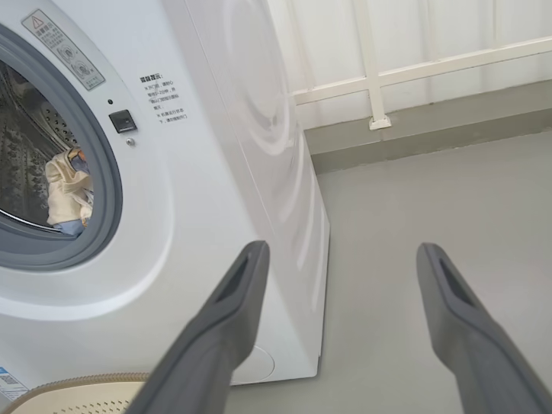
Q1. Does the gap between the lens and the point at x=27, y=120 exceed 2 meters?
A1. no

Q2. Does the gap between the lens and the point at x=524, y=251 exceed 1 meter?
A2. no

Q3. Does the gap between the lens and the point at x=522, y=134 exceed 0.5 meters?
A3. yes

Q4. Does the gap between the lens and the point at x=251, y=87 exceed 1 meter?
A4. no

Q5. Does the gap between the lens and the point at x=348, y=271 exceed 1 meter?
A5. no

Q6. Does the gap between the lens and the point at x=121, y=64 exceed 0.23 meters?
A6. yes

